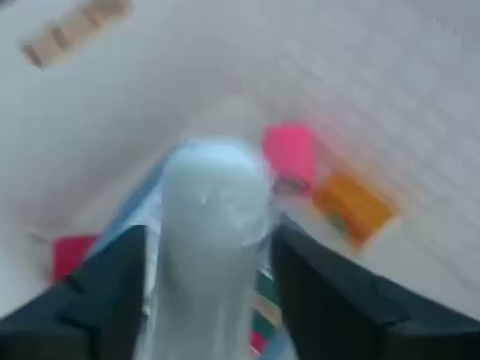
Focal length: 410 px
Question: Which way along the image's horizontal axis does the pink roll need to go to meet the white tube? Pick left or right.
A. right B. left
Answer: B. left

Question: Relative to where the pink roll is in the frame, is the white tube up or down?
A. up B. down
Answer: B. down

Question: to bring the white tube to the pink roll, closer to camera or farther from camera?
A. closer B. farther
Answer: B. farther

